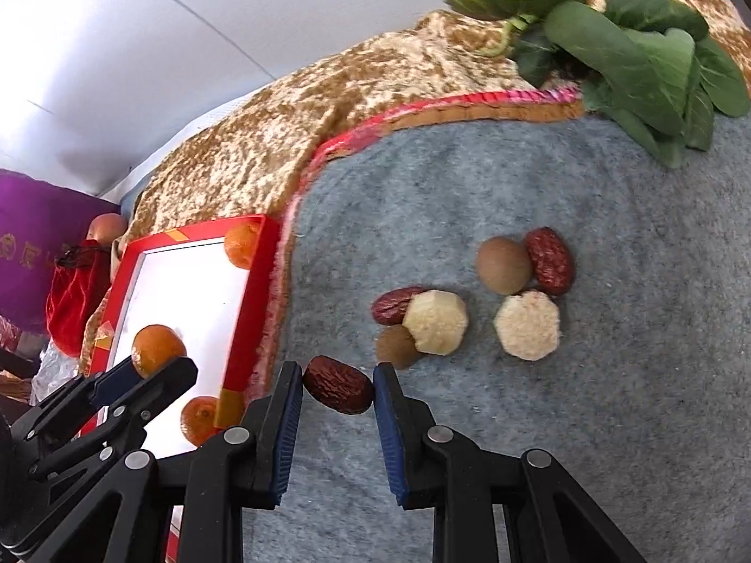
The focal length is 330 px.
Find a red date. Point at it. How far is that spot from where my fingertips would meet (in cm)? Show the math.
Where the fingertips would meet: at (338, 377), depth ~ 12.9 cm
Red date: at (338, 392), depth ~ 11.5 cm
Ahead = object depth - fingertip depth = 11.5 - 12.9 = -1.4 cm
Right of the fingertips ~ 0.0 cm
Down from the fingertips ~ 0.2 cm
Total distance = sqrt(ahead**2 + right**2 + down**2) = sqrt((-1.4)**2 + 0.0**2 + 0.2**2) = 1.4 cm
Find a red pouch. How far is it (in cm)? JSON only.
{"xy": [74, 293], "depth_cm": 35.4}
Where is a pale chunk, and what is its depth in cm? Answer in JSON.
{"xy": [436, 321], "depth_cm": 13.5}
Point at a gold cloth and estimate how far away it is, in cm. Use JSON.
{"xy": [272, 141], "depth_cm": 27.1}
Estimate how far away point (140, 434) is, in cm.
12.2
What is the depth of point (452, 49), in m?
0.189
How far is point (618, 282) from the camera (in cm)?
10.3
